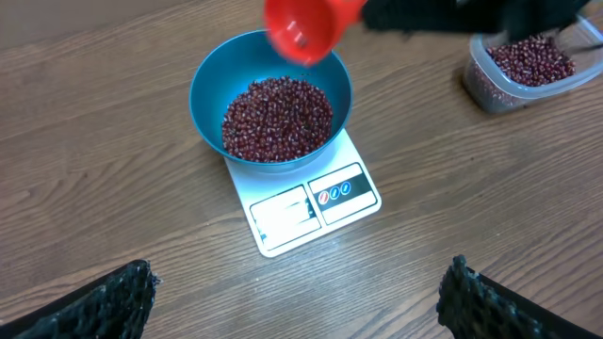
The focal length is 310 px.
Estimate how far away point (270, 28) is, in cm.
23.9
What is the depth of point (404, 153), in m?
0.400
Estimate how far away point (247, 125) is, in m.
0.352
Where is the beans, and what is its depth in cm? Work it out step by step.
Position in the image: (276, 119)
Opposite edges: (224, 119), (332, 119)
Apparent size = 332 - 224 = 108 px
True size ~ 12.6 cm
Depth = focal length * true size / apparent size = 310 * 12.6 / 108 = 36.2 cm
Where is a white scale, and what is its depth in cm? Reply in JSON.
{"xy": [316, 203], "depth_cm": 35.5}
